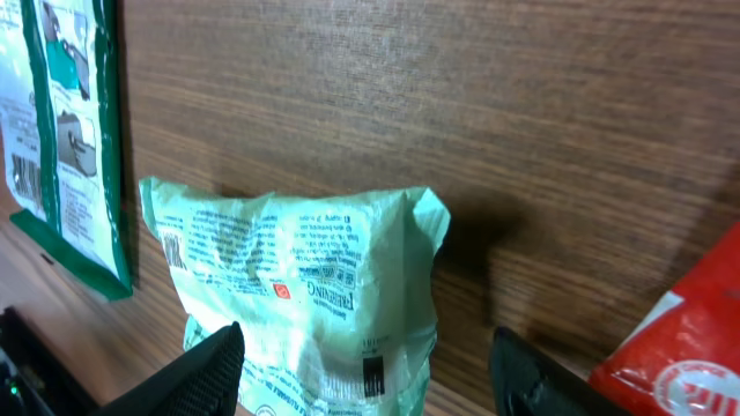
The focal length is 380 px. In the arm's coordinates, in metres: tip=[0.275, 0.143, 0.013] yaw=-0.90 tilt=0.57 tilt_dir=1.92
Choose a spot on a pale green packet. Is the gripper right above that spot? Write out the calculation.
Pale green packet: at (306, 267)
Spot straight below the gripper: (365, 344)
Offset right in the picture ≈ -0.015 m
Offset up in the picture ≈ 0.020 m
Picture right, in the arm's axes = (cos(yaw), sin(yaw)) = (cos(-0.90), sin(-0.90)) = (0.622, -0.783)
Picture up, in the arm's axes = (-sin(yaw), cos(yaw)) = (0.783, 0.622)
Move = offset right · picture right + offset up · picture up = -0.015 · (0.622, -0.783) + 0.020 · (0.783, 0.622) = (0.006, 0.024) m
Goal = tip + move = (0.275, 0.143) + (0.006, 0.024) = (0.281, 0.167) m
Distance to move = √(0.006² + 0.024²) = 0.025 m
Lined up (within 0.02 m)? 0.025 ≥ 0.02, so no
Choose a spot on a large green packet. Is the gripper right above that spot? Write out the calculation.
Large green packet: at (58, 32)
Spot straight below the gripper: (365, 344)
Offset right in the picture ≈ -0.188 m
Offset up in the picture ≈ 0.093 m
Picture right, in the arm's axes = (cos(yaw), sin(yaw)) = (cos(-0.90), sin(-0.90)) = (0.622, -0.783)
Picture up, in the arm's axes = (-sin(yaw), cos(yaw)) = (0.783, 0.622)
Move = offset right · picture right + offset up · picture up = -0.188 · (0.622, -0.783) + 0.093 · (0.783, 0.622) = (-0.044, 0.205) m
Goal = tip + move = (0.275, 0.143) + (-0.044, 0.205) = (0.231, 0.348) m
Distance to move = √((-0.044)² + 0.205²) = 0.210 m
Lined up (within 0.02 m)? 0.210 ≥ 0.02, so no
